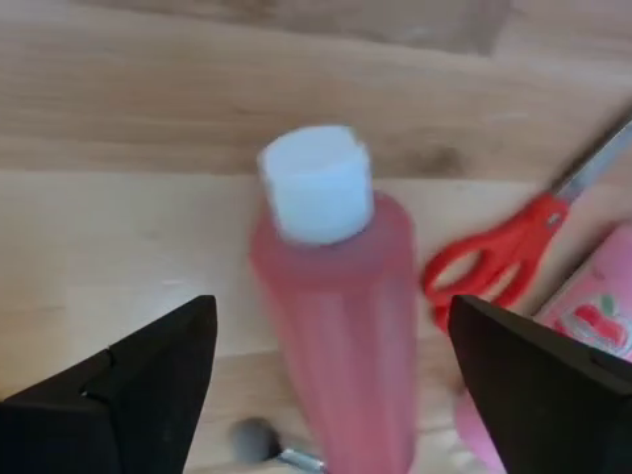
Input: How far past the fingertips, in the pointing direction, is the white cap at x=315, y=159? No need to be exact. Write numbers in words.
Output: Nine millimetres.
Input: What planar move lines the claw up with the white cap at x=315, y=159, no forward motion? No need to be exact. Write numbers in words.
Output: Left by seven millimetres, up by thirty-eight millimetres.
